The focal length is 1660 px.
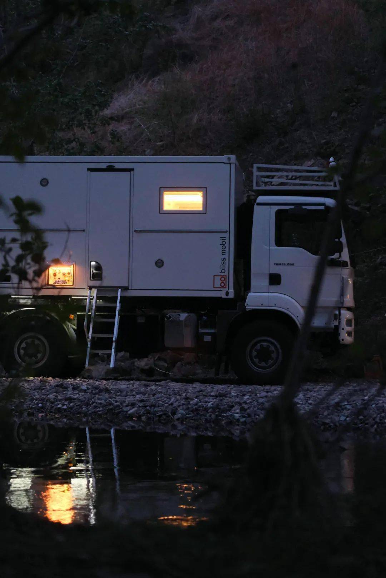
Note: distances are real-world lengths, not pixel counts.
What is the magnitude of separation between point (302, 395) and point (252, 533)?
14.8 metres

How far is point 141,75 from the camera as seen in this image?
212 ft

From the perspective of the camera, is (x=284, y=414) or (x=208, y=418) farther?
(x=208, y=418)

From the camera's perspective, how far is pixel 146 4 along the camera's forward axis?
58.5 meters

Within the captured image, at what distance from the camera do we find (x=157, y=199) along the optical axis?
1066 inches

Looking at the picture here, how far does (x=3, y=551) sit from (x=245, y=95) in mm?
51149

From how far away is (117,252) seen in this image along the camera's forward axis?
2716 centimetres

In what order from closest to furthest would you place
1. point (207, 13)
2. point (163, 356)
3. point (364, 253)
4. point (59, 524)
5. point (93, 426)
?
1. point (59, 524)
2. point (93, 426)
3. point (163, 356)
4. point (364, 253)
5. point (207, 13)

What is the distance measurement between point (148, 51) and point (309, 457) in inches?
2315

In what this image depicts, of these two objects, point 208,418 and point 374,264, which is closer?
point 208,418

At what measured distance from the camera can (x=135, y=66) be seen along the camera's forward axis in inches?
2611

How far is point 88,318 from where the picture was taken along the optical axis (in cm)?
2700

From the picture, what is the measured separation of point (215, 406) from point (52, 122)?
13165 millimetres

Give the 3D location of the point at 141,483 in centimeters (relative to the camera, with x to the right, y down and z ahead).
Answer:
(-39, 147, 1250)

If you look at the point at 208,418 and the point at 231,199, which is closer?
the point at 208,418

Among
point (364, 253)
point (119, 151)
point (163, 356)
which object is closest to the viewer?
point (163, 356)

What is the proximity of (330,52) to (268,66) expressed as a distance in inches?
96.2

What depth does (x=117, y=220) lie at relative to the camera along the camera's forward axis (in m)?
27.2

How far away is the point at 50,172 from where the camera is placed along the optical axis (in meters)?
27.4

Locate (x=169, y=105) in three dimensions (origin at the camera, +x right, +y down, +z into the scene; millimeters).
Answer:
(-805, -6312, 57187)

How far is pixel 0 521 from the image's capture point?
26.2 ft

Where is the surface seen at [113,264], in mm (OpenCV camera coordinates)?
(-1298, -405, 27141)

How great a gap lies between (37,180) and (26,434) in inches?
381
